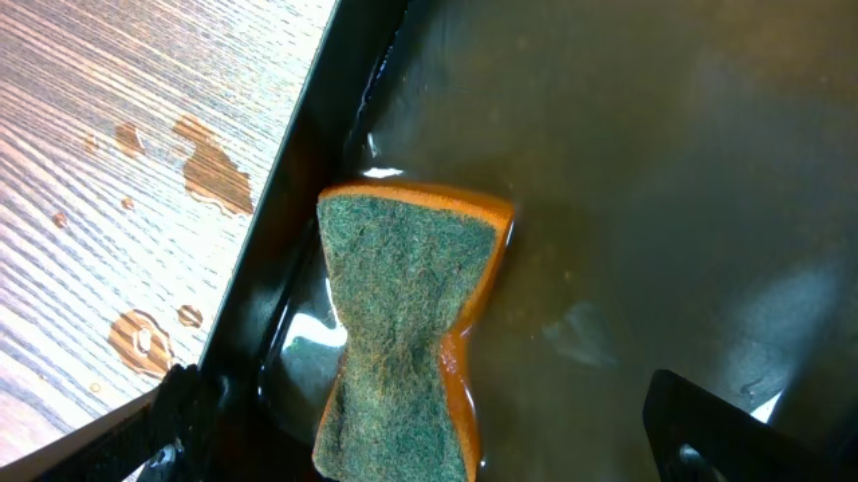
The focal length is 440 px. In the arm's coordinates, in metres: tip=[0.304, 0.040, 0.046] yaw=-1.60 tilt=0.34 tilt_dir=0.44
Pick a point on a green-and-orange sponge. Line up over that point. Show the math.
Green-and-orange sponge: at (409, 322)
Where the gripper would land: (451, 317)
Error right in the picture ≈ -0.008 m
Error up in the picture ≈ 0.008 m
Picture right, in the arm's axes = (cos(yaw), sin(yaw)) = (cos(-1.60), sin(-1.60)) = (-0.029, -1.000)
Picture up, in the arm's axes = (-sin(yaw), cos(yaw)) = (1.000, -0.029)
Move = error right * picture right + error up * picture up = -0.008 * (-0.029, -1.000) + 0.008 * (1.000, -0.029) = (0.008, 0.008) m
New position = tip + move = (0.304, 0.040) + (0.008, 0.008) = (0.312, 0.048) m
Length of the move = sqrt(0.008^2 + 0.008^2) = 0.011 m
Already lined up (within 0.02 m)? 0.011 < 0.02, so yes
